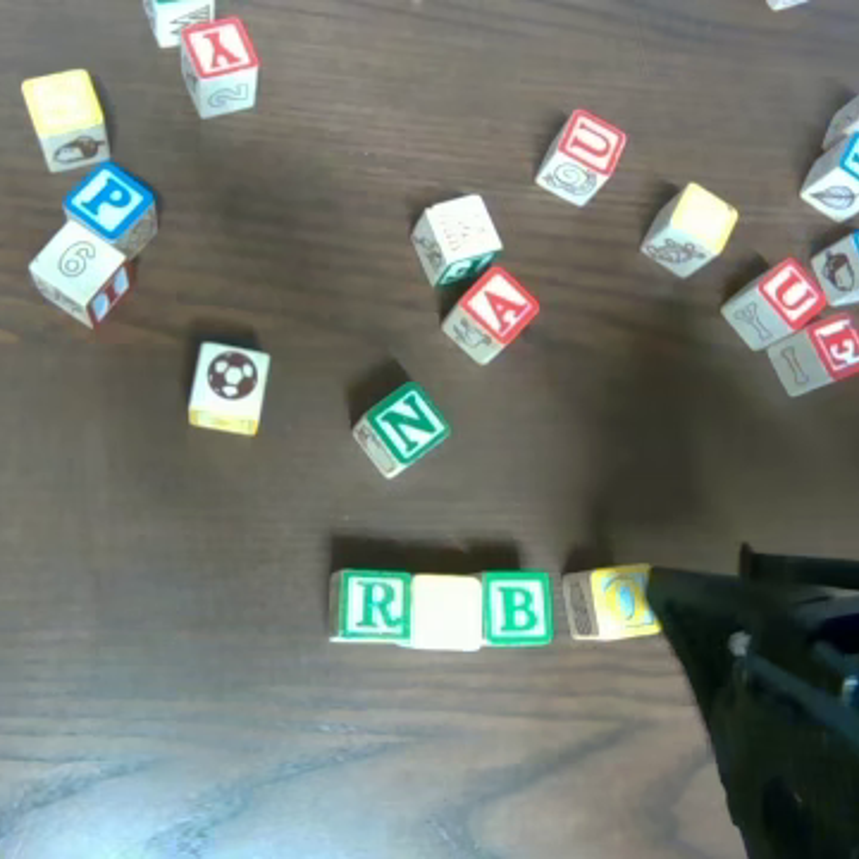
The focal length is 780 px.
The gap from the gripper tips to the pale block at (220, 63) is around 0.344 meters.
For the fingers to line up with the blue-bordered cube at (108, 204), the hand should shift 0.099 meters left.
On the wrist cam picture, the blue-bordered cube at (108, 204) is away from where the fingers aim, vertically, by 0.012 meters up.
